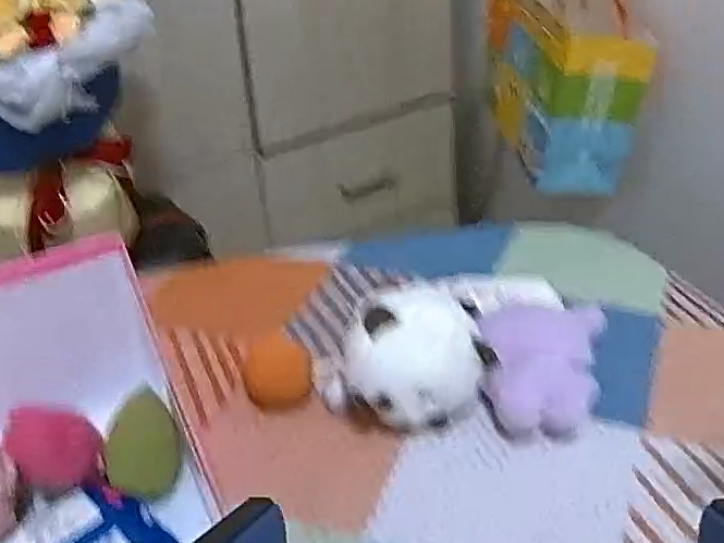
If this photo were printed on thin paper and viewed from the front, which side would the green sponge be on, right or left? Answer: left
If you widened the canvas to add room next to the purple plush at (545, 362) on the side away from the white plush at (409, 359), which edge would you extend, left or right? Answer: right
With left and right reversed by mistake, which of the pink pompom or the orange ball would be picked as 'the one on the left'? Answer: the orange ball
To shove the purple plush at (545, 362) toward the middle of the image, which side of it do you press on, right or left? Answer: right
Would nudging the white plush at (409, 359) leftward in the camera's view give it more room from the pink pompom? Answer: no
Cropping in from just one edge, from which edge, bottom or top, would the green sponge survive longer than the white plush at (409, 359)? Answer: top
